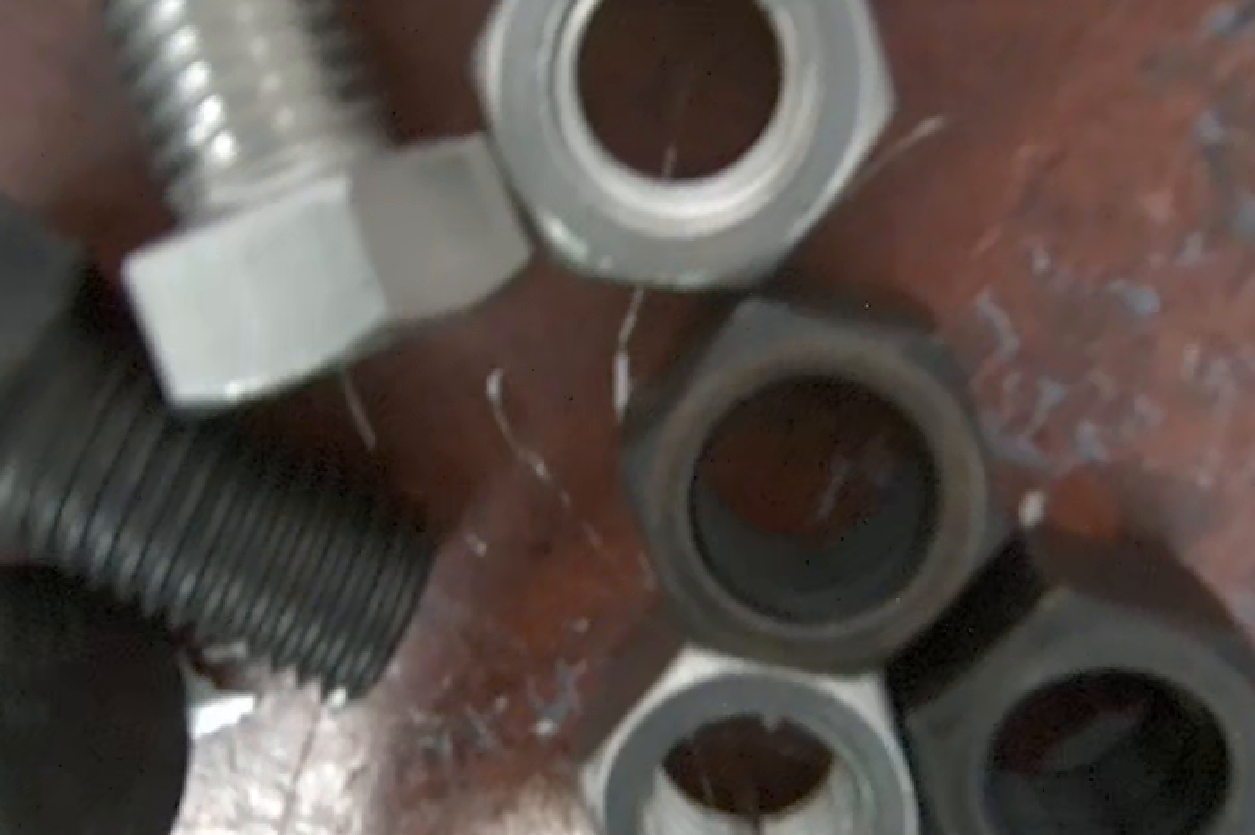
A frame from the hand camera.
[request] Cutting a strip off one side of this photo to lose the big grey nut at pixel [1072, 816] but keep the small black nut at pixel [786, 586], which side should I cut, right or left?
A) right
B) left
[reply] A)
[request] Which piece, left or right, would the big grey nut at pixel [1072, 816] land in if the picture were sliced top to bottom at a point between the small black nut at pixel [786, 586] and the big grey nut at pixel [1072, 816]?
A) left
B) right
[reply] B)
